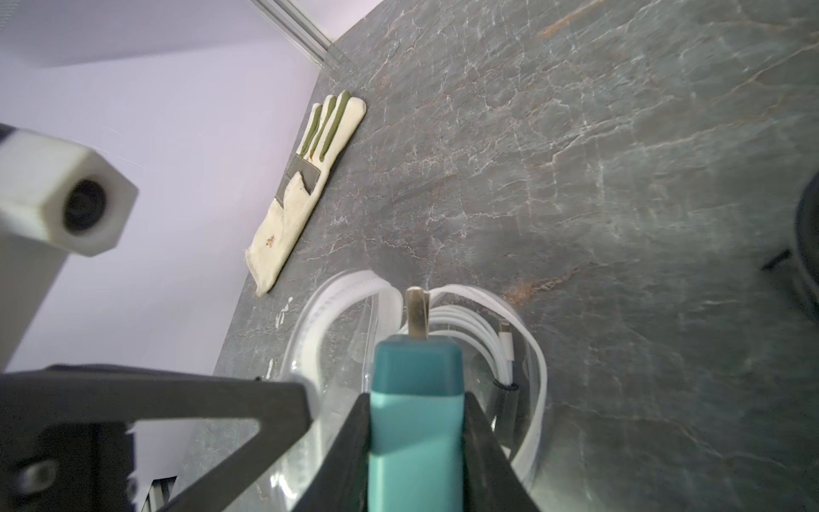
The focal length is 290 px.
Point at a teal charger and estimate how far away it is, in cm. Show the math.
Pixel: (416, 397)
Endpoints: (371, 423), (462, 424)
Apparent size = sqrt((462 - 371)^2 + (424 - 423)^2) = 91 px
True size ≈ 2.6 cm
Distance = focal length * true size / apparent size = 290 * 2.6 / 91 = 8.3 cm
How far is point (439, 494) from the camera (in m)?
0.074
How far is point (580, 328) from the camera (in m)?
0.130
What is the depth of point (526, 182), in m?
0.170
